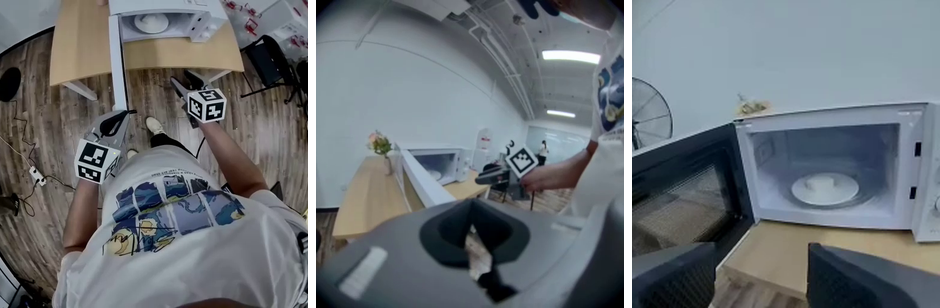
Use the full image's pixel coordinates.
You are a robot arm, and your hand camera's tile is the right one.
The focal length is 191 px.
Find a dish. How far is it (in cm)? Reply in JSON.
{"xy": [827, 188], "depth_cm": 41.8}
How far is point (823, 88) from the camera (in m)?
1.053
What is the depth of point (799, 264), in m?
0.304
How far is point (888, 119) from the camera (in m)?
0.265
